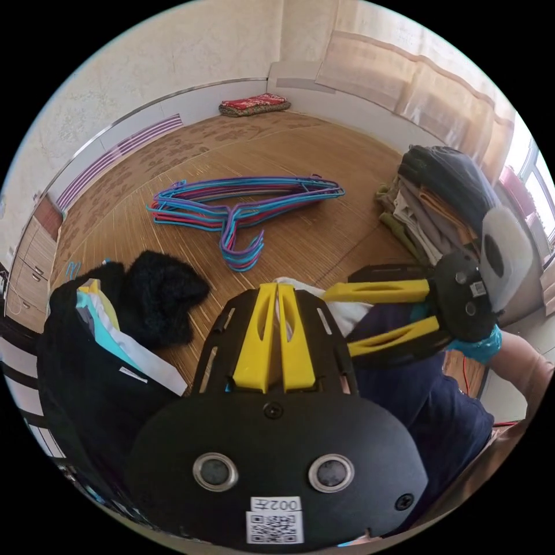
Compared with the spot at 262,213, is the spot at 285,213 farther from the camera? Reply YES or NO.
YES.
Compared with the spot at 282,240, is the spot at 184,272 farther from the camera? Reply YES or NO.
NO.
Compared with the spot at 232,236, is the spot at 155,279 farther from the camera? Reply YES or NO.
NO.
Find the depth of the spot at 182,154. I need it in mm.
Close to 567 mm.
what is distance between the spot at 262,213 and the spot at 155,279
I need it in mm.
They're about 236 mm apart.
